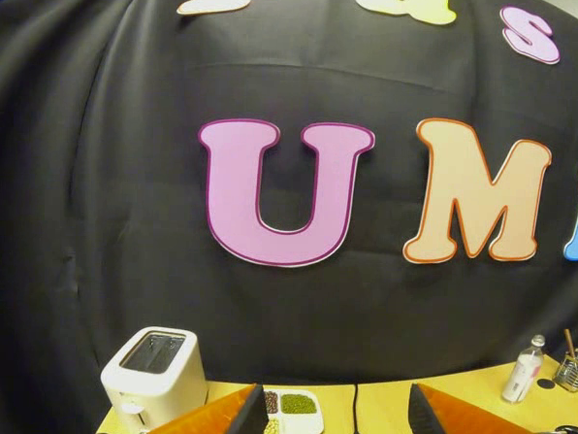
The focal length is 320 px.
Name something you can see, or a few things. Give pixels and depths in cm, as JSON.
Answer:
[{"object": "white toaster", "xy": [154, 376], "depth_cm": 36.7}]

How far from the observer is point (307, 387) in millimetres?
557

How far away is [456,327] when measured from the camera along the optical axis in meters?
0.56

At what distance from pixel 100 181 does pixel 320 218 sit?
0.46m

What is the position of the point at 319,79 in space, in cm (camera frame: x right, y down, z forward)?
(4.5, -28.6, 51.2)

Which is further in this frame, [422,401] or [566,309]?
[566,309]

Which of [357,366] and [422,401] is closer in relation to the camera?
[422,401]

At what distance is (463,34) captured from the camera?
47.9 cm

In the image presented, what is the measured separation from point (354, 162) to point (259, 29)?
365 mm

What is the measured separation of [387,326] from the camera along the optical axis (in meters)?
0.57

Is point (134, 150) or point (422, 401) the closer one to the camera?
point (422, 401)

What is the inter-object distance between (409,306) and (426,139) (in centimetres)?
36.8

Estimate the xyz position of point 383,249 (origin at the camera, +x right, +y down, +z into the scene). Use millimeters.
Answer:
(172, 65, 543)

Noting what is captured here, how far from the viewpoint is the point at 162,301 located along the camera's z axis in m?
0.58

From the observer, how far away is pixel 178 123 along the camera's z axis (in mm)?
537

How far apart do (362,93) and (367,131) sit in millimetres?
84

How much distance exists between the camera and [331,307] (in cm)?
56.4

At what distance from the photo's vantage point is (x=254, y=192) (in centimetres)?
54.4
